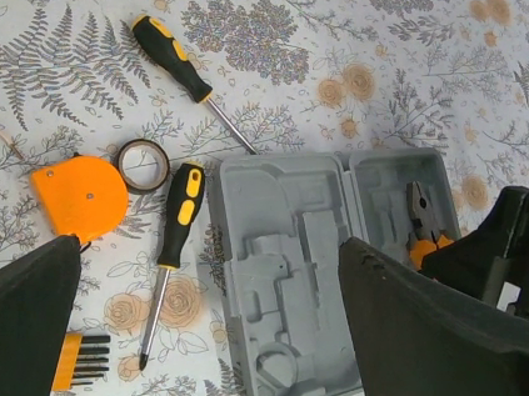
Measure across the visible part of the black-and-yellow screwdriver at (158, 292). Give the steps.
True span: about 15.2 cm
Edges: (139, 364), (194, 163)
Span in pixels = sqrt((194 - 139)^2 + (364 - 163)^2) = 208 px
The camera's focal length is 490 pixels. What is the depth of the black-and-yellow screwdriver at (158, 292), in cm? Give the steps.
Distance = focal length * true span / span in pixels = 490 * 15.2 / 208 = 35.8 cm
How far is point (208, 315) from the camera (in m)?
0.377
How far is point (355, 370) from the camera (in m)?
0.400
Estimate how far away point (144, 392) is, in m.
0.346
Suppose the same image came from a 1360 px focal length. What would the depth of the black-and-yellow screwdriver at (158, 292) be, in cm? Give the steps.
Distance = focal length * true span / span in pixels = 1360 * 15.2 / 208 = 99.4 cm
